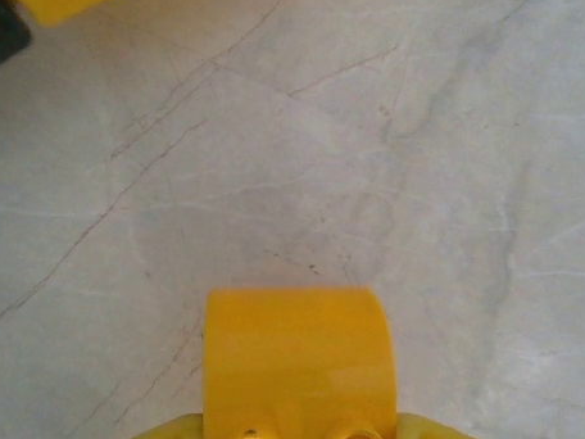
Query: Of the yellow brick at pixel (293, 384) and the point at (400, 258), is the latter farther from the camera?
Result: Yes.
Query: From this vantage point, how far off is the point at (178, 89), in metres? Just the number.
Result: 0.108
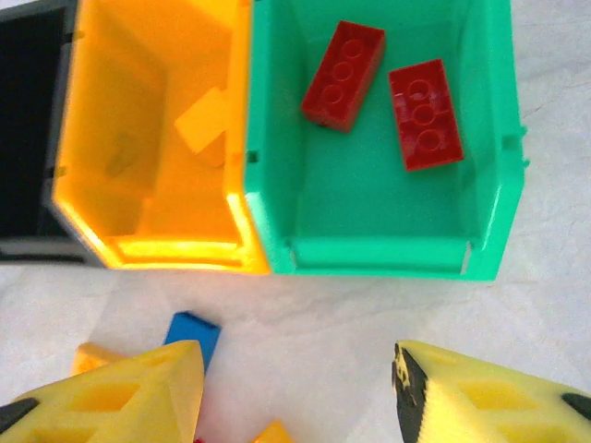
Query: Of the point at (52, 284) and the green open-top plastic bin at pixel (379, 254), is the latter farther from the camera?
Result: No.
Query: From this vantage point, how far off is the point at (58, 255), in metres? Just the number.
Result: 0.268
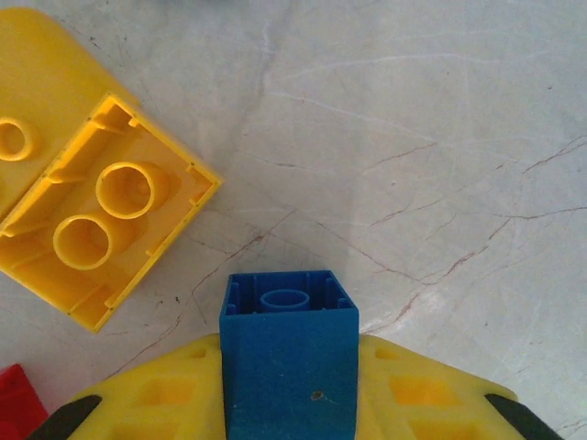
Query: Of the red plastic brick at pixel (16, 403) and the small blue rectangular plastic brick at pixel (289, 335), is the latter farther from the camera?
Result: No.
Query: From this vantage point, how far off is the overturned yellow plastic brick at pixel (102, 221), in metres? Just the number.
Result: 0.083
